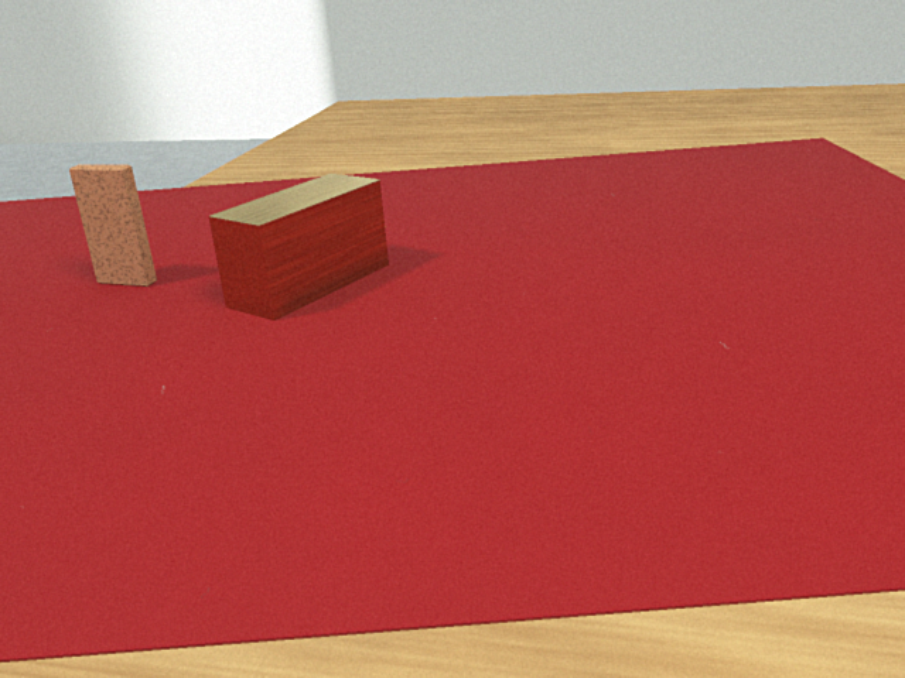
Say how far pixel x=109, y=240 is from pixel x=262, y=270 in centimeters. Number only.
9.3

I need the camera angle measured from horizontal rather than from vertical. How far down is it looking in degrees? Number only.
25

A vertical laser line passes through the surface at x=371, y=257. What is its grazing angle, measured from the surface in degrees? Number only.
0

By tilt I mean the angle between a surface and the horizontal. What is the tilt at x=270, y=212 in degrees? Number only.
1

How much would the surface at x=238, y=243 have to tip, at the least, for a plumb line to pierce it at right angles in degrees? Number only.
90

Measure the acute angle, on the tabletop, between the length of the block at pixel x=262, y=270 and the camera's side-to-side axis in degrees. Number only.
54

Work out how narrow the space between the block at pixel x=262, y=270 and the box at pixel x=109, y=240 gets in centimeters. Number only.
5.1

